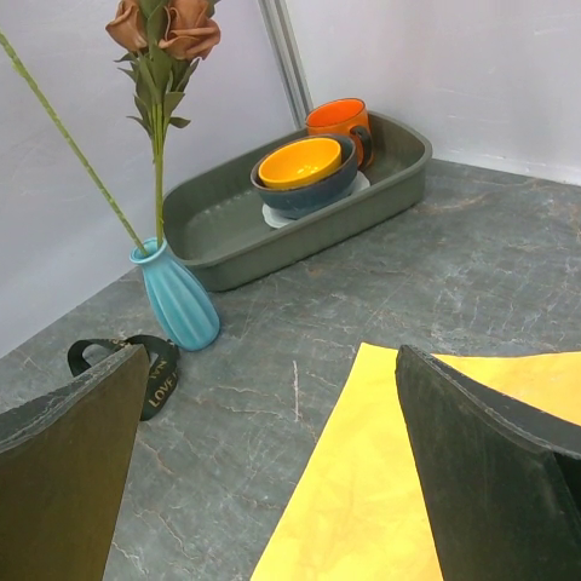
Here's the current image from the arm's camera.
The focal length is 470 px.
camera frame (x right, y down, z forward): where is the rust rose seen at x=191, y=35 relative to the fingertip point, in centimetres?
(-6.0, -20.4, 18.8)
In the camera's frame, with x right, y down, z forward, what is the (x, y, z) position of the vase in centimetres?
(-9.6, 1.2, 47.3)
